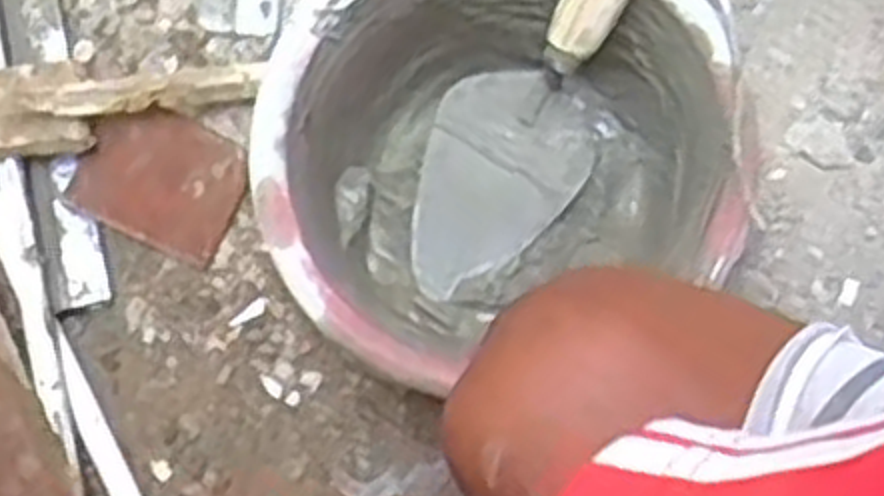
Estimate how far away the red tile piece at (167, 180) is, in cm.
85.6
